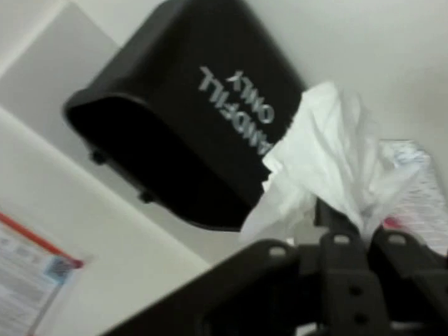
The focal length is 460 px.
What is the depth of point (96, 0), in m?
0.503
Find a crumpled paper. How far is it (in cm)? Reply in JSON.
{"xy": [333, 153], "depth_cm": 15.3}
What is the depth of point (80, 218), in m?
0.516
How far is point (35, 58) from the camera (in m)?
0.489
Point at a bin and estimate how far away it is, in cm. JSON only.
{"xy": [204, 68], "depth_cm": 37.1}
